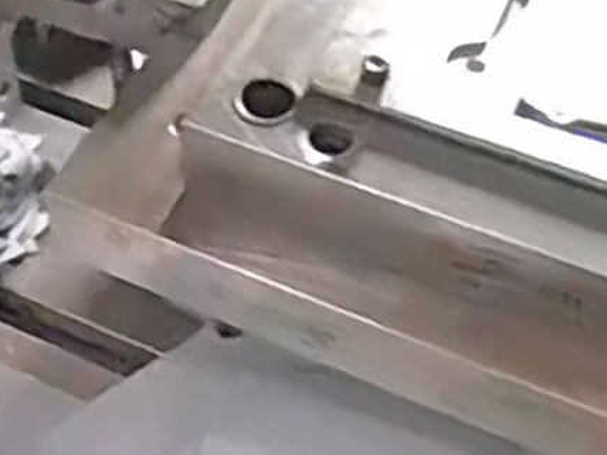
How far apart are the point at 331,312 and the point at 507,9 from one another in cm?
17.1

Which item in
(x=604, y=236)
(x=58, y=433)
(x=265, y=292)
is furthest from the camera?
(x=58, y=433)

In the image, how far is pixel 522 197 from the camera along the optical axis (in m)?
0.479

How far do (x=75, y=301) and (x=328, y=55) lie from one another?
24.8 cm

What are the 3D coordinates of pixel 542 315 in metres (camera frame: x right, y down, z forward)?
(0.108, 0.040, 0.513)

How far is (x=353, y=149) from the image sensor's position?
0.486m

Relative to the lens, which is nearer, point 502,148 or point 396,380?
point 502,148

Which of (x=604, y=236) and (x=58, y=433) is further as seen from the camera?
(x=58, y=433)

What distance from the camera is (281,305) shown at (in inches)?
20.77

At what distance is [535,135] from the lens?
0.493 metres

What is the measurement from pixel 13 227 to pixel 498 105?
0.999 ft

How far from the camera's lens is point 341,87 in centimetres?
50.2

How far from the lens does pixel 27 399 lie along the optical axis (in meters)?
0.590

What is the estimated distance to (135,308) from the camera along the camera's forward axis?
0.679 meters

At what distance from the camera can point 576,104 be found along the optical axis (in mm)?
504

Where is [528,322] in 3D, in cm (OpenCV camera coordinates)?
(10.2, 4.3, 51.5)

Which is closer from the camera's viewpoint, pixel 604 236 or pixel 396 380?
pixel 604 236

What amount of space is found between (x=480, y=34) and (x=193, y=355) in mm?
238

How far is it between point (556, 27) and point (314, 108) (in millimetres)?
129

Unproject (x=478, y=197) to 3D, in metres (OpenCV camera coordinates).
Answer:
(0.074, -0.013, 0.475)

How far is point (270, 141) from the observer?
1.583 feet

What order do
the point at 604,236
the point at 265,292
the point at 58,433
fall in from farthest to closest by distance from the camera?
the point at 58,433 > the point at 265,292 > the point at 604,236

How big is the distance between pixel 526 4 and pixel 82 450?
0.323 meters
